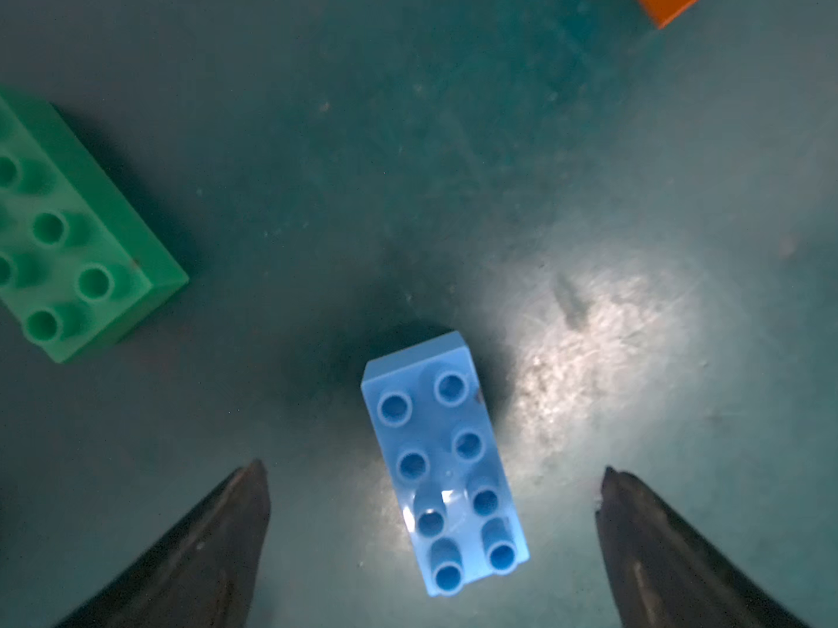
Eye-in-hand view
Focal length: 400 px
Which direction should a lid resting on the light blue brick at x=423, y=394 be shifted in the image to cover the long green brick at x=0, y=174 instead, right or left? left
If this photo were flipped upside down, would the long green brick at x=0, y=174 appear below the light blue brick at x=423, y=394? yes
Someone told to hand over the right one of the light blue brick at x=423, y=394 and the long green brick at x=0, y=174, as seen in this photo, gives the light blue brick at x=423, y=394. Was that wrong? no
